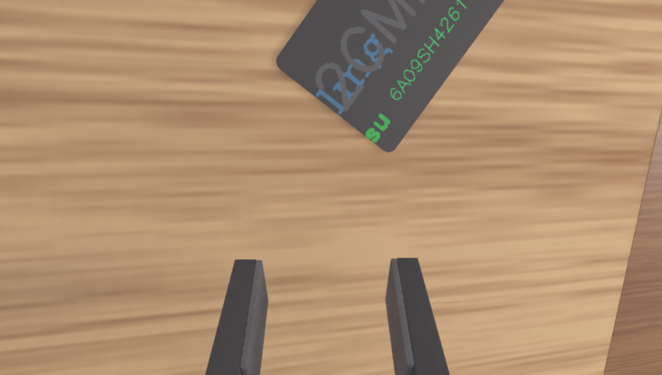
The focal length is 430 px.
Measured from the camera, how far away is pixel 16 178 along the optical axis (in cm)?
13.2

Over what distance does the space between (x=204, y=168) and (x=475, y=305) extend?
0.425 feet

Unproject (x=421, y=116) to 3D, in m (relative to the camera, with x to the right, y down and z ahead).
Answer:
(0.034, -0.026, 0.162)

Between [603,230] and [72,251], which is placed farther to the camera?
[603,230]

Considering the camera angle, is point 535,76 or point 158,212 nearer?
point 158,212

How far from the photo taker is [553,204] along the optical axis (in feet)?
0.618

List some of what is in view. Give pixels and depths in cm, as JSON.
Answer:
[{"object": "card", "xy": [382, 58], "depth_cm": 15.2}]

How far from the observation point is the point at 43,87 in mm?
128

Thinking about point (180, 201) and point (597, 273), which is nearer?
point (180, 201)

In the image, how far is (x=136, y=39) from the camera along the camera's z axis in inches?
5.17

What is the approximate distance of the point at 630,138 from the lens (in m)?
0.191

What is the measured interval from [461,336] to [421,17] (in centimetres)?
13.5

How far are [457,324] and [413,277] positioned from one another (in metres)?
0.086

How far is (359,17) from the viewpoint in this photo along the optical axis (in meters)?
0.146

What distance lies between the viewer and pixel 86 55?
5.08 inches

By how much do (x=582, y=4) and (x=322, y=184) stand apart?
0.403 ft

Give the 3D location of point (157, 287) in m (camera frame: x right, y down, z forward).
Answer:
(-0.061, 0.035, 0.152)

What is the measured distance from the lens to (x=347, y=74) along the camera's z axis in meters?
0.150
